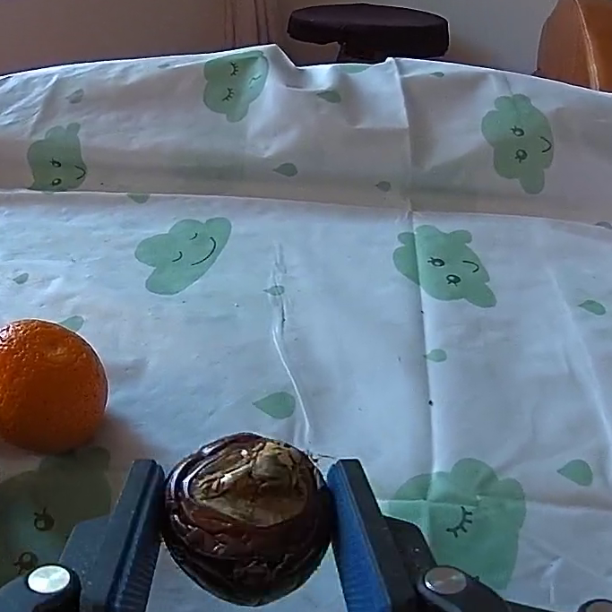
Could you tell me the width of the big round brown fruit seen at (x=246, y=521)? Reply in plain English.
The true width of the big round brown fruit seen at (x=246, y=521) is 3.5 centimetres.

